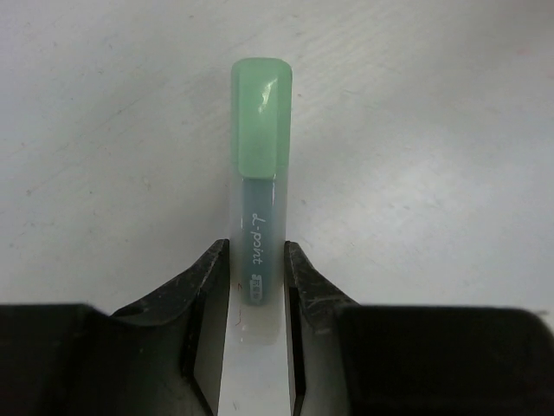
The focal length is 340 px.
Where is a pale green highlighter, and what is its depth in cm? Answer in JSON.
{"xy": [260, 80], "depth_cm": 12.3}
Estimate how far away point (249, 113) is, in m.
0.126
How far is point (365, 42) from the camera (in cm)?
17.7
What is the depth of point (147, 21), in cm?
17.5
